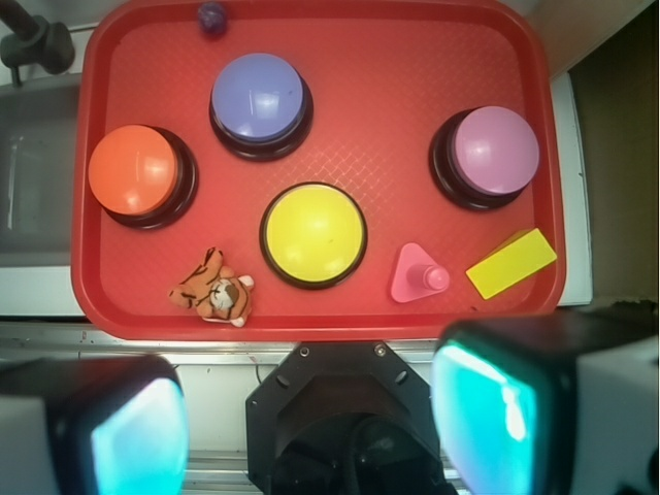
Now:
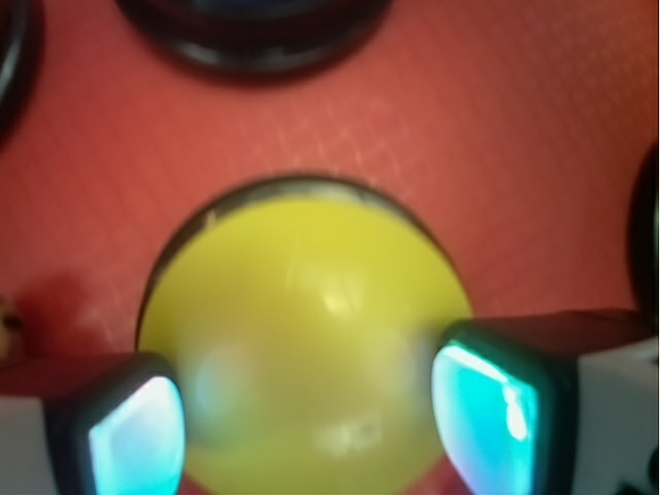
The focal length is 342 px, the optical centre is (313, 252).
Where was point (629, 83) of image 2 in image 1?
[421, 107]
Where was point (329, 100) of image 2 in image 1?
[301, 158]
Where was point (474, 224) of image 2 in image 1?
[364, 185]
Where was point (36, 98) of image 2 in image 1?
[201, 183]
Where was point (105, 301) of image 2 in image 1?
[244, 245]
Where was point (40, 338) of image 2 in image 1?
[223, 264]
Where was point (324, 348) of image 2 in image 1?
[314, 226]
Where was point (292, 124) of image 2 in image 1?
[290, 169]
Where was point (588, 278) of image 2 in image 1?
[418, 192]
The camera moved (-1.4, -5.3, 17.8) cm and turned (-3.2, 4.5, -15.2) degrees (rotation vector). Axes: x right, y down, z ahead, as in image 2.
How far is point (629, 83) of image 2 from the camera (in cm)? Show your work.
Match in image 1: (421, 107)
Lens distortion: too large to triangulate
Estimated depth: about 10.8 cm
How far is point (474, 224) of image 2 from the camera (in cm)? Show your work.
Match in image 1: (364, 185)
Lens distortion: small
Without the rotation = (364, 185) rotated by (3.2, -4.5, 15.2) degrees = (356, 178)
Parallax in x = 356 - 474 = -118 px
Pixels from centre = 356 - 313 = 43 px
Depth = (focal length * move right - pixels from centre * move ahead) / parallax = (342 * (-1.4) - 43 * 17.8) / (-118) = (-478.8 - 765.4) / (-118) = -1244.2 / (-118) = 10.5 cm
